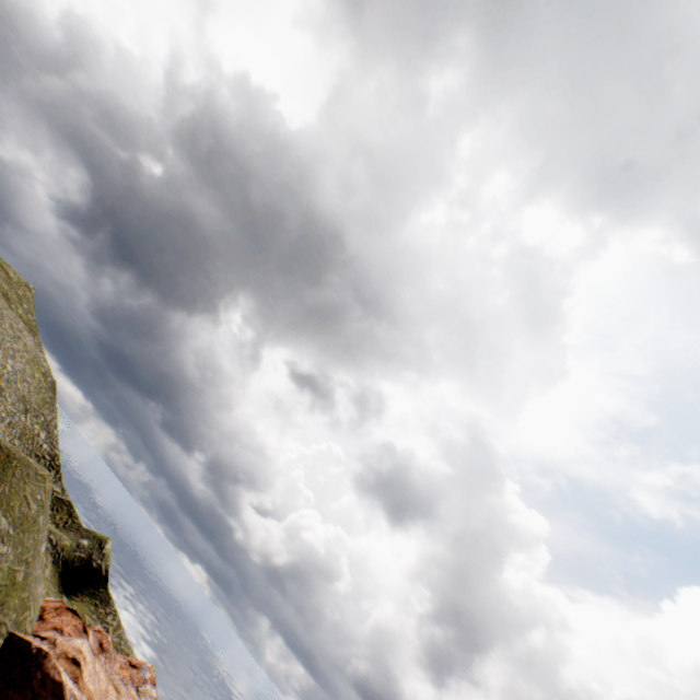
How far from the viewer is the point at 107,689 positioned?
24484 mm

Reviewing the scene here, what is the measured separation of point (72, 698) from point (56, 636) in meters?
4.32

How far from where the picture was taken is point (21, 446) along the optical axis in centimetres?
4222

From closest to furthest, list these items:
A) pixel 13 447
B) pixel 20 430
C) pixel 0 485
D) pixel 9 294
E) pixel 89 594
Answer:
pixel 0 485 < pixel 13 447 < pixel 89 594 < pixel 20 430 < pixel 9 294

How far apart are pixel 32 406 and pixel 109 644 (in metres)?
34.8

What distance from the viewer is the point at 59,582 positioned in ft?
109

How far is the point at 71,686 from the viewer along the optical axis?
20.0 m

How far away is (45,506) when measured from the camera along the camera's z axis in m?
24.4

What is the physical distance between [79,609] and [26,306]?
5769cm

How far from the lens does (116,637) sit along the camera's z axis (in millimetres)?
34000

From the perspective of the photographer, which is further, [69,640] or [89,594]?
[89,594]

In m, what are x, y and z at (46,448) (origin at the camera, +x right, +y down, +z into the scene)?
(-40.32, 13.15, 46.50)

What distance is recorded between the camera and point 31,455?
43.5m

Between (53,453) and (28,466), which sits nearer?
(28,466)

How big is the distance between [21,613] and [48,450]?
3300 centimetres

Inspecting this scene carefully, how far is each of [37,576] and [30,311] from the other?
203ft

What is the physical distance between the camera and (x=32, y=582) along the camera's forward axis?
2247 centimetres

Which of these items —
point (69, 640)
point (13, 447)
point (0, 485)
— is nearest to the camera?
point (0, 485)

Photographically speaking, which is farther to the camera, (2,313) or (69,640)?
(2,313)

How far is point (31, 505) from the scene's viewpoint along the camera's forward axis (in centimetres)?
2323

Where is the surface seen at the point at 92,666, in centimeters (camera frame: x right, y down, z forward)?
(-1732, 2129, 2353)

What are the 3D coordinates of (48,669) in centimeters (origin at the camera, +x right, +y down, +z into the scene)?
(-1676, 1780, 1947)

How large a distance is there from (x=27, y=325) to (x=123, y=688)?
60465 mm
